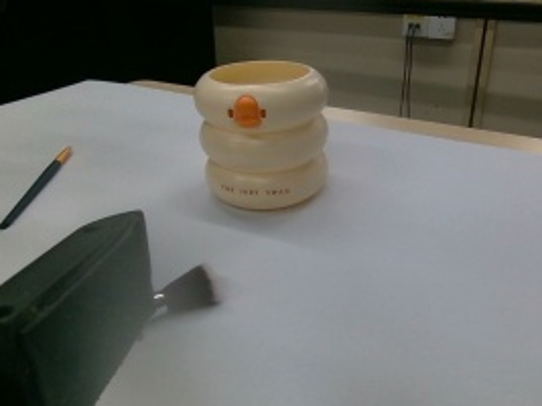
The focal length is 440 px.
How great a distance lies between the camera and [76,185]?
418mm

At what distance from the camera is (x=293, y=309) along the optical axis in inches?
10.08

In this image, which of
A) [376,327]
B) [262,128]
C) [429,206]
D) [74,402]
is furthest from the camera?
[429,206]

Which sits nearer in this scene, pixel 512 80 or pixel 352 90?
pixel 512 80

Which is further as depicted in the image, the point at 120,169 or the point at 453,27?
the point at 453,27

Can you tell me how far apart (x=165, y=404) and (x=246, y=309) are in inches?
2.65

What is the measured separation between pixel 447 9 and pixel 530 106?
0.580 metres

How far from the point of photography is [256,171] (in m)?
0.332

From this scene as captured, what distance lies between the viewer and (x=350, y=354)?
0.735ft

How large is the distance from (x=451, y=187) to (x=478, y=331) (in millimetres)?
166

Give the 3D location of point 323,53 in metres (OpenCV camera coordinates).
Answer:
(0.206, -0.576, 1.675)

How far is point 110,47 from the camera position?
138.3 cm

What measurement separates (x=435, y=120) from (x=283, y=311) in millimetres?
1497

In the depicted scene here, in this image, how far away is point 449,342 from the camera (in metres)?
0.224

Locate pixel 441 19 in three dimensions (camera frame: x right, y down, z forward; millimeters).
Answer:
(566, -612, 1394)

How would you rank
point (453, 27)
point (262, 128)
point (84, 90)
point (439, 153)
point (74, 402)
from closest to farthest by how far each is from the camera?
point (74, 402)
point (262, 128)
point (439, 153)
point (84, 90)
point (453, 27)

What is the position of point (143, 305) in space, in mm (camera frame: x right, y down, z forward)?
(-24, 20, 89)

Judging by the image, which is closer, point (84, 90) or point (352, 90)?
point (84, 90)

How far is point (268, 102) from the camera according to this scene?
305 millimetres

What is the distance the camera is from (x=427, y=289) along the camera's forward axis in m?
0.261

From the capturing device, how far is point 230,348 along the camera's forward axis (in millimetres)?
236

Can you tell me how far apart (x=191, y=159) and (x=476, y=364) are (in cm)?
32.8

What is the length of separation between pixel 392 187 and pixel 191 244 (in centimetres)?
17.3
